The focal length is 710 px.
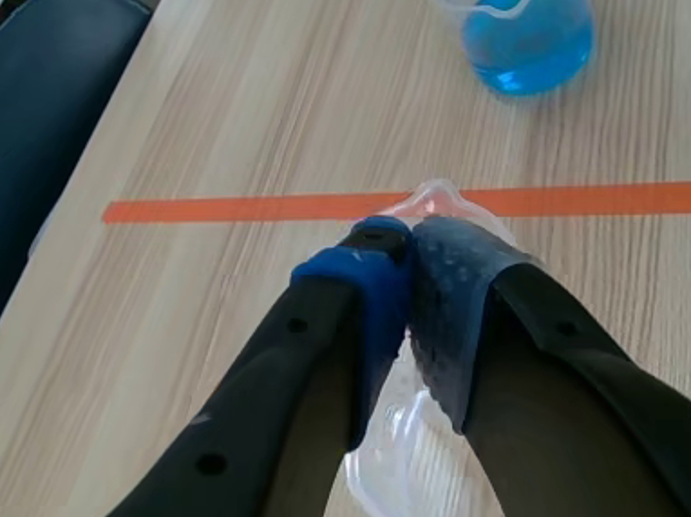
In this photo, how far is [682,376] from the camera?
0.32 metres

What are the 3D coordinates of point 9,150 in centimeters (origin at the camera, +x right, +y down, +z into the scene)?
(-31.2, -10.0, 65.6)

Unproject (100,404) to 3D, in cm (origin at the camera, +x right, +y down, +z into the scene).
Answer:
(-16.0, 9.5, 46.3)

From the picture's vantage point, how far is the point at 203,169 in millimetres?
544

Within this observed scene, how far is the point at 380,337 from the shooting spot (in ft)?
0.33

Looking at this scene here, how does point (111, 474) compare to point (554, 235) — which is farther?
point (111, 474)

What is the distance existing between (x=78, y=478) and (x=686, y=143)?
1.327ft

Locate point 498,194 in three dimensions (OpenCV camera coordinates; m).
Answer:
(0.089, -0.037, 0.415)

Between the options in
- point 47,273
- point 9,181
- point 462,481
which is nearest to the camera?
point 462,481

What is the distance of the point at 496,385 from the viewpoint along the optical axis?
84 mm

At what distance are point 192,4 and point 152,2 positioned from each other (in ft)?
5.89

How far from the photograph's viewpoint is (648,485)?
6.1cm

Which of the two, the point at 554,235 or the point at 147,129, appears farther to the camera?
the point at 147,129

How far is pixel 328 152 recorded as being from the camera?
49.5 centimetres

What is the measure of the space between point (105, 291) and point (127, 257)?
1.17 inches

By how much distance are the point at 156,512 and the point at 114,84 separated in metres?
0.70

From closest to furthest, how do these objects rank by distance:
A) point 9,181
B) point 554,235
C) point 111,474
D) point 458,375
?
point 458,375
point 554,235
point 111,474
point 9,181

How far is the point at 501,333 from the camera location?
3.16 inches

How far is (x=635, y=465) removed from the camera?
0.06m

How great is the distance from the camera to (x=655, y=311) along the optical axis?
340 mm

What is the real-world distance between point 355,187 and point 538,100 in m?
0.13

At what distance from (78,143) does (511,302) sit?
0.68 metres

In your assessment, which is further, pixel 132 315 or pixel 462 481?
pixel 132 315
